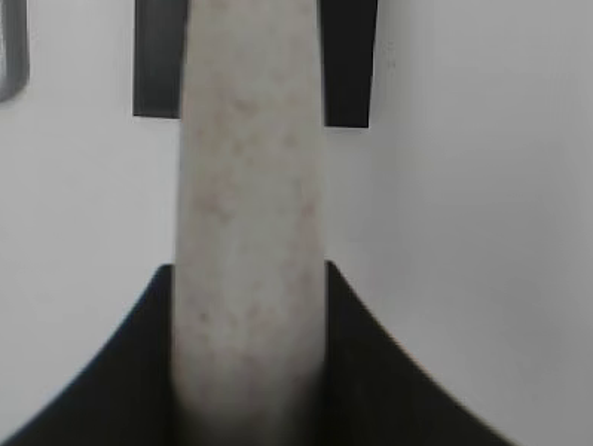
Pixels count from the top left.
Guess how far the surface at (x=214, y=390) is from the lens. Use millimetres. 80 millimeters.
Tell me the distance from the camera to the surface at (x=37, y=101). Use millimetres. 239 millimeters.
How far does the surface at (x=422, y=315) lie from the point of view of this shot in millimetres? 267 millimeters.
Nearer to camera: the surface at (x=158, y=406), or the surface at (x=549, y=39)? The surface at (x=158, y=406).
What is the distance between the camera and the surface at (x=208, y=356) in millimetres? 80 millimeters.
